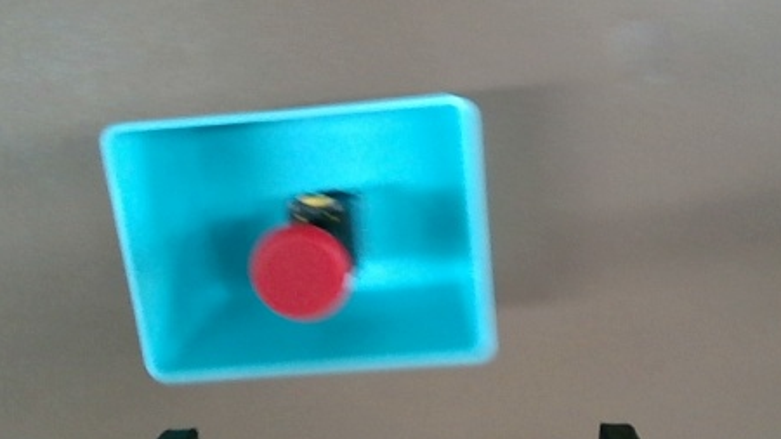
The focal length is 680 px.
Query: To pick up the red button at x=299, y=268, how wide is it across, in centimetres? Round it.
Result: 4 centimetres
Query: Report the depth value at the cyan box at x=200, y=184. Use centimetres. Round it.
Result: 33 centimetres
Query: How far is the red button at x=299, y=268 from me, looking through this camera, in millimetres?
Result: 254 millimetres
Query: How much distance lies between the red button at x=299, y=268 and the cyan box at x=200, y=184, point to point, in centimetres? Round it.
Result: 10 centimetres
